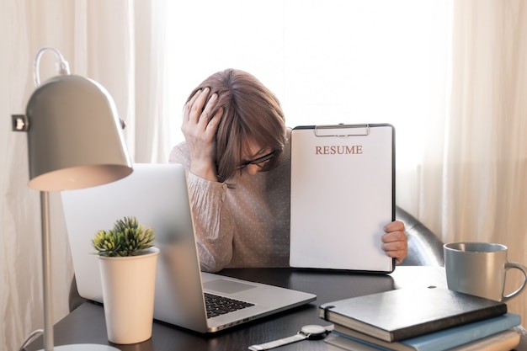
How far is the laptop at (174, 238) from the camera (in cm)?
84.8
